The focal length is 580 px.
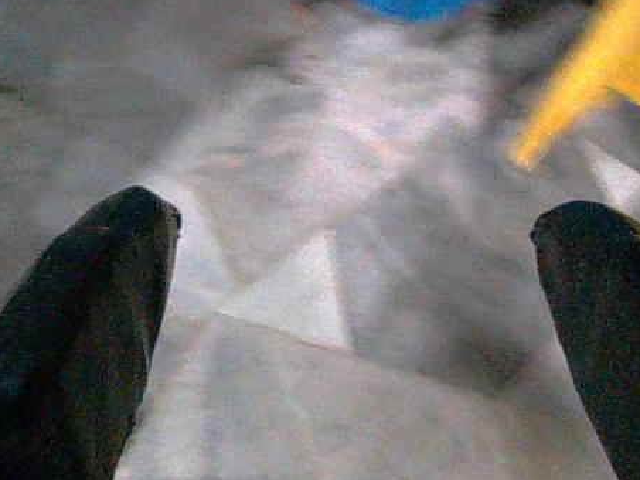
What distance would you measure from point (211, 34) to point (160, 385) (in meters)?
0.53

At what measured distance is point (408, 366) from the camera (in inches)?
28.06

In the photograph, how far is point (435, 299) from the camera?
75.8 centimetres

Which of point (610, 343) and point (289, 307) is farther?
point (289, 307)

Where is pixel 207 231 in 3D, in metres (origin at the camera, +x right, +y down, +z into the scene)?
(-0.147, -0.011, 0.748)

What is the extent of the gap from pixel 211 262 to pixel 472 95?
0.49 m

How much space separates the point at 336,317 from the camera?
722 mm

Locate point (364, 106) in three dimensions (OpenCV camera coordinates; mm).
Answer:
(67, -201, 862)

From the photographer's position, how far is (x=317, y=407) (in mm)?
672

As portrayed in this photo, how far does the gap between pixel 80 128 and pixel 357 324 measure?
0.47 metres

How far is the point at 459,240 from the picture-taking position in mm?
798

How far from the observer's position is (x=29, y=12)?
0.85 metres

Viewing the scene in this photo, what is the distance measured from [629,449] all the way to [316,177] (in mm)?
736

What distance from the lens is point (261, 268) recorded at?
28.87 inches

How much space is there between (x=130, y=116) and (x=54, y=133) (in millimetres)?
107

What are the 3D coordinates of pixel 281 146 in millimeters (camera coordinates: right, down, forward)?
(-56, -133, 815)

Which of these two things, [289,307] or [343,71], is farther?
[343,71]

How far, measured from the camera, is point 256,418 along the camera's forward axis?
0.66 meters

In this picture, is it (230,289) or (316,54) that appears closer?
(230,289)

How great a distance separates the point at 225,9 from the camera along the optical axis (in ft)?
2.97

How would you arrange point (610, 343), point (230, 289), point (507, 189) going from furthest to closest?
point (507, 189) → point (230, 289) → point (610, 343)

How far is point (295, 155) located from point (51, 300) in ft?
2.49

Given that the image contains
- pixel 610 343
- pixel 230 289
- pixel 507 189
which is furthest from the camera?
pixel 507 189
